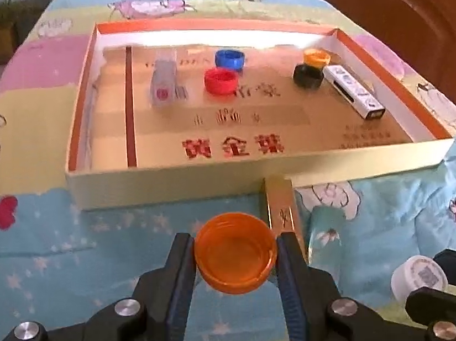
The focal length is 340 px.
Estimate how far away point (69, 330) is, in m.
0.072
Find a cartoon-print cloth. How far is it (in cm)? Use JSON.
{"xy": [14, 253], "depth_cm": 15.8}
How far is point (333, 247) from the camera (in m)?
0.188
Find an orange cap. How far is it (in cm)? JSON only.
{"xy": [235, 248], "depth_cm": 12.5}
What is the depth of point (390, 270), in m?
0.188
